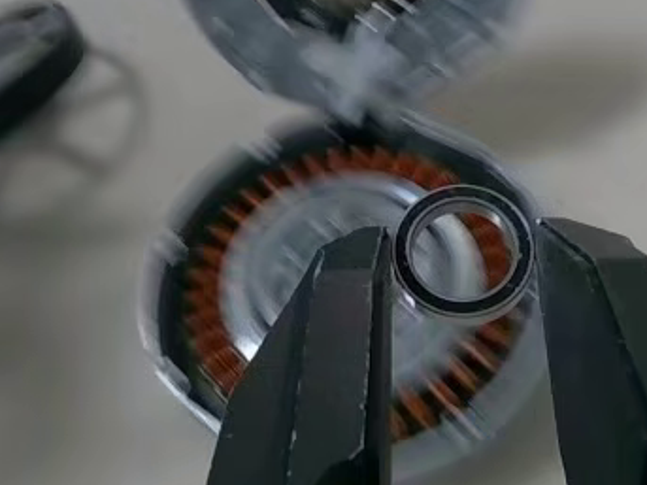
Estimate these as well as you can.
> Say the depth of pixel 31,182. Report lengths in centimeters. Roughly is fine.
~25 cm
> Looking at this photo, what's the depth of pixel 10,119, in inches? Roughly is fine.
~8 in
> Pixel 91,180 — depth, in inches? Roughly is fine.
~10 in
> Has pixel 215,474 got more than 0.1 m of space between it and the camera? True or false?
False
